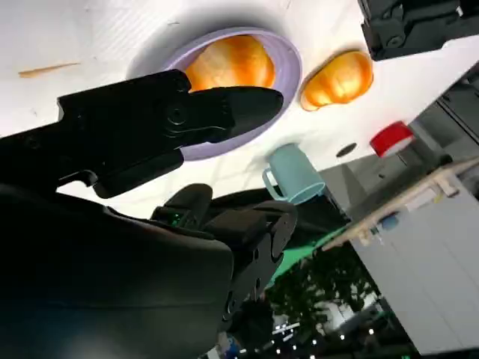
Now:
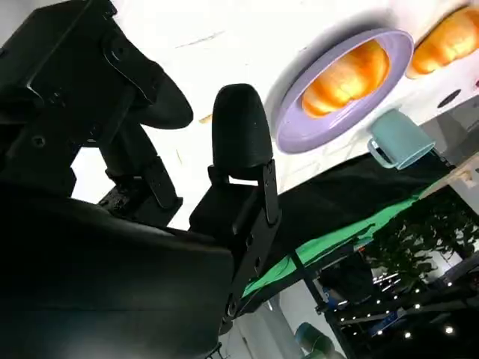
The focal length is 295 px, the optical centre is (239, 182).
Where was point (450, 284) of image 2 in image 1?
[342, 337]
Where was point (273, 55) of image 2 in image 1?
[131, 14]
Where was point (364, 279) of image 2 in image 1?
[264, 326]
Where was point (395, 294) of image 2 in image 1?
[294, 344]
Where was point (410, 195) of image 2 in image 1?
[309, 241]
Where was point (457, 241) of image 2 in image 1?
[351, 295]
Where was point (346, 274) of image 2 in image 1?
[248, 320]
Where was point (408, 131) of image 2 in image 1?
[301, 166]
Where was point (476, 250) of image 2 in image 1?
[365, 305]
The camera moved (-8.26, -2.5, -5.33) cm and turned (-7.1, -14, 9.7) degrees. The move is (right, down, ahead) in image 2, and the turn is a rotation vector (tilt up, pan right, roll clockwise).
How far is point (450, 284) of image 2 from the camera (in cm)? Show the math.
In image 1: (342, 337)
Lens distortion: small
Without the rotation = (342, 337) rotated by (7.1, 14, -9.7) degrees = (448, 283)
Disparity in x = 448 - 450 = -2 px, too small to triangulate
Estimated depth ≈ 419.7 cm
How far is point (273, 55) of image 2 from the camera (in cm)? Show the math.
In image 1: (131, 14)
Lens distortion: small
Without the rotation = (131, 14) rotated by (7.1, 14, -9.7) degrees = (173, -9)
Disparity in x = 173 - 273 = -100 px
Pixels from centre = 173 - 239 = -66 px
Depth = (focal length * move right - pixels from centre * move ahead) / disparity = (295 * (-8.26) - (-66) * (-5.33)) / (-100) = (-2436.7 - 351.78) / (-100) = -2788.48 / (-100) = 27.9 cm
